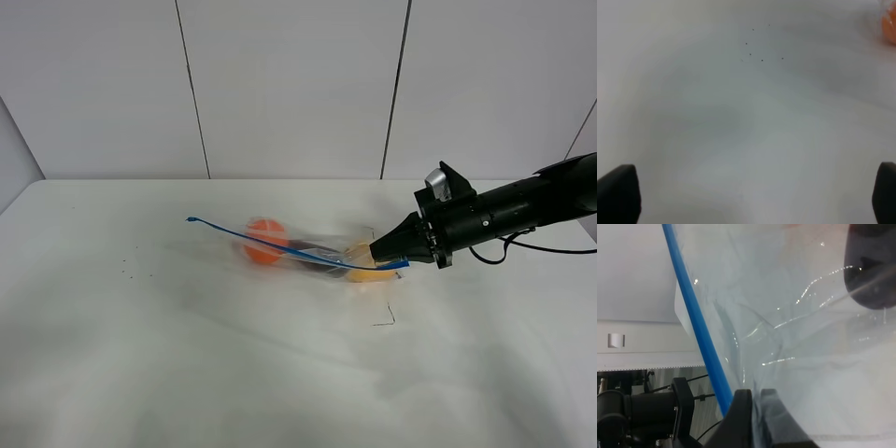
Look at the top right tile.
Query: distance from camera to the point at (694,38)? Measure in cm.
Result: roughly 46.2 centimetres
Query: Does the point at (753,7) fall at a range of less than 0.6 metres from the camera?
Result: yes
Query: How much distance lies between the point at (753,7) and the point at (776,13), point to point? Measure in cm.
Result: roughly 5.0 centimetres
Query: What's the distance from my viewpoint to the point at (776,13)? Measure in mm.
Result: roughly 487 millimetres
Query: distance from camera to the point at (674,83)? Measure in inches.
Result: roughly 16.3 inches
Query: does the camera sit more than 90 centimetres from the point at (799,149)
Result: no
